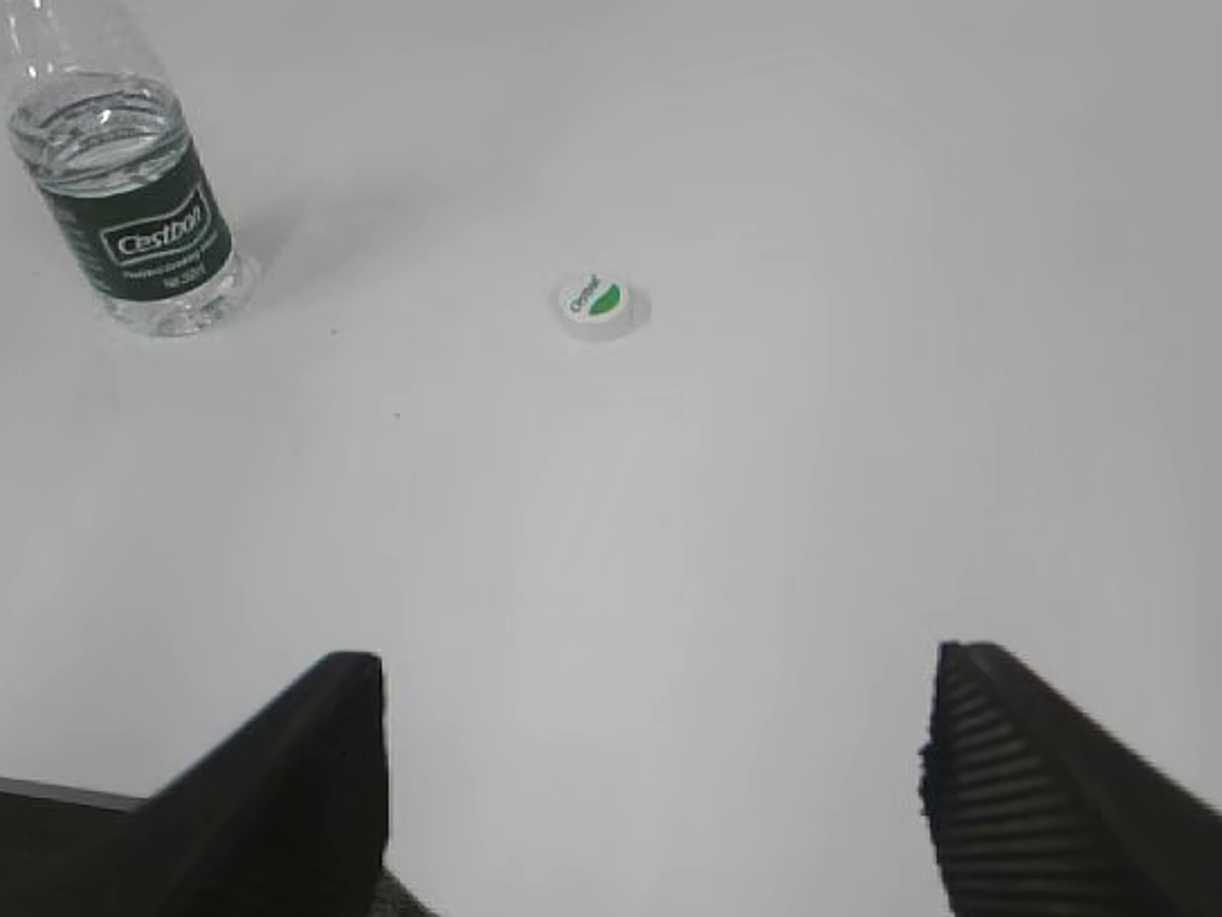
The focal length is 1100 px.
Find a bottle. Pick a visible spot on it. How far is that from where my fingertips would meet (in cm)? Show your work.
Where the fingertips would meet: at (664, 729), depth: about 12.1 cm
Bottle: at (77, 79), depth: about 35.9 cm
Ahead = object depth - fingertip depth = 35.9 - 12.1 = 23.8 cm
Right of the fingertips: about -19.2 cm
Down from the fingertips: about -16.1 cm
Total distance = sqrt(ahead^2 + right^2 + down^2) = sqrt(23.8^2 + (-19.2)^2 + (-16.1)^2) = 34.6 cm
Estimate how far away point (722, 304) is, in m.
0.493
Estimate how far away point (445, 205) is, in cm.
53.1
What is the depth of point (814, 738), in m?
0.371
